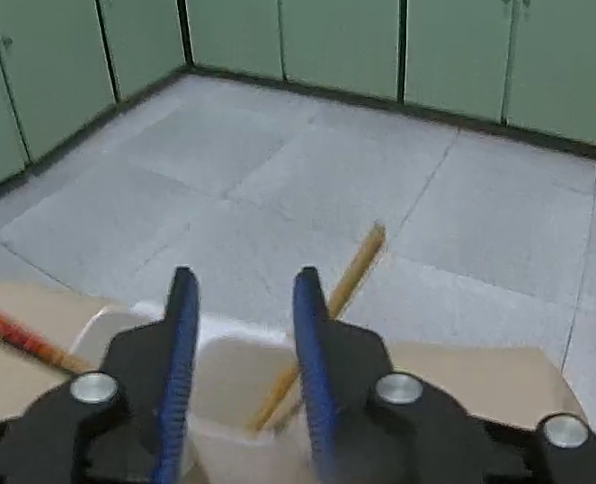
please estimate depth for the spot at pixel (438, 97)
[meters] Estimated at 1.77m.
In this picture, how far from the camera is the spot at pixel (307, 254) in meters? About 1.36m from the camera.
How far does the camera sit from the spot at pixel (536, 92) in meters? The spot at pixel (536, 92) sits about 1.58m away.
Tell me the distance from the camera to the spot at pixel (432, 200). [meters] The depth is 1.51m.
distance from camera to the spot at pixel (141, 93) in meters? 2.12m from the camera.
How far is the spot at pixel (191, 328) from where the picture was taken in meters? Looks like 0.10m.
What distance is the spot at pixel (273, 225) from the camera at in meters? The spot at pixel (273, 225) sits about 1.46m away.
